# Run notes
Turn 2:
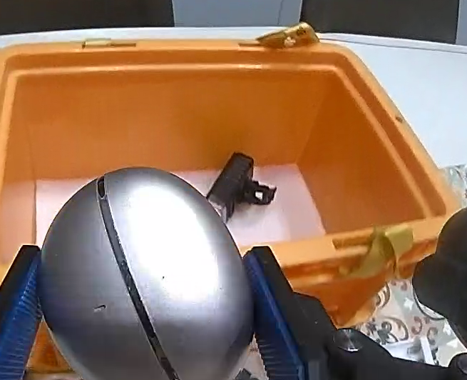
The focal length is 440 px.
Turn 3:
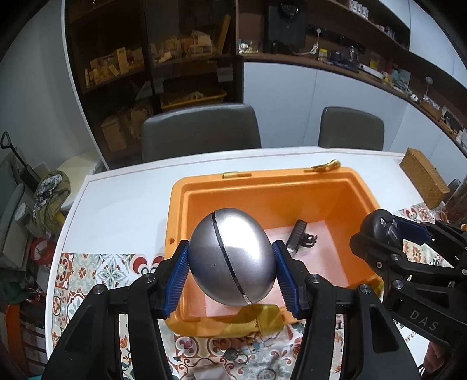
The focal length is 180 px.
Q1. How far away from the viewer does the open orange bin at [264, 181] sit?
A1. 249 millimetres

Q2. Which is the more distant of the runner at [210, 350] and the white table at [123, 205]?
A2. the white table

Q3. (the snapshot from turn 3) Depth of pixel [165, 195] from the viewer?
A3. 421 millimetres

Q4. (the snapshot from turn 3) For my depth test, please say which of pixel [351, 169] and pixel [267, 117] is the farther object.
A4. pixel [267, 117]

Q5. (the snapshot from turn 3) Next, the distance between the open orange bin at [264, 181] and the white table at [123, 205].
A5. 362 millimetres

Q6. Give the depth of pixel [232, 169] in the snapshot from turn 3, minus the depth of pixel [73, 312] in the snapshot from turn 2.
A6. 381 millimetres

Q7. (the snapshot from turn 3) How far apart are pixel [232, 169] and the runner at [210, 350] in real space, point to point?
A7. 417 millimetres

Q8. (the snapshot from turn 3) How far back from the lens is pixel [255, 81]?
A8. 688 millimetres

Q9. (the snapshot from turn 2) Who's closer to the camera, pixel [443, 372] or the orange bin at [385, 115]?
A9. pixel [443, 372]

